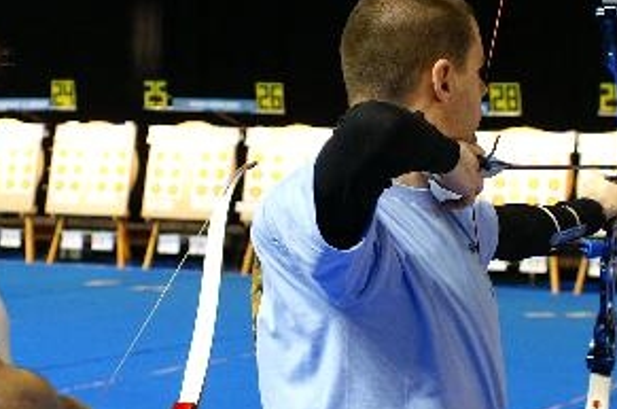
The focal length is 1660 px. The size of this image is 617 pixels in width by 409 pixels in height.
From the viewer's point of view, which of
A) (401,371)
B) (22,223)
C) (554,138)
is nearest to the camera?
(401,371)

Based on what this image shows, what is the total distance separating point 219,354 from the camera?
7972 mm

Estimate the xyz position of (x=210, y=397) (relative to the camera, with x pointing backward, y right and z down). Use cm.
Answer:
(-669, -39, 78)

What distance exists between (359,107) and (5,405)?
20.6 inches

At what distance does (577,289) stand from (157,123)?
161 inches

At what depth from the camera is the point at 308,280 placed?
175cm

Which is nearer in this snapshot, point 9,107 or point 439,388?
point 439,388

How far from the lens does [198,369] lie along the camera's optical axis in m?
2.42

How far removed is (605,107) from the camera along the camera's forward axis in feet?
38.1

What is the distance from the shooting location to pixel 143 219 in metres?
13.6

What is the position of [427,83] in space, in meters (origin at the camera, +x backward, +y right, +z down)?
(-1.79, 0.13, -0.13)

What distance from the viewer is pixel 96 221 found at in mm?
13481

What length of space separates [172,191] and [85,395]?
262 inches

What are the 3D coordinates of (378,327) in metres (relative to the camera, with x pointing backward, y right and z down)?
(-1.73, 0.07, 0.13)

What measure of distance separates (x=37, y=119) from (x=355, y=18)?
41.6 ft

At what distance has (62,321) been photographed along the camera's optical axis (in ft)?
30.1

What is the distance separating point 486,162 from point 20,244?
1237cm

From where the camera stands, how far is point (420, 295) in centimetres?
174

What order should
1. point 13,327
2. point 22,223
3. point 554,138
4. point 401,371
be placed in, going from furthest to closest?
point 22,223 > point 554,138 > point 13,327 > point 401,371

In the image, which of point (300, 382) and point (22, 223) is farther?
point (22, 223)

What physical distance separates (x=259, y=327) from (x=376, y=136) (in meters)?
0.41

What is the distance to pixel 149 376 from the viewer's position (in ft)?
23.7

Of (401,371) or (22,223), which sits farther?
(22,223)
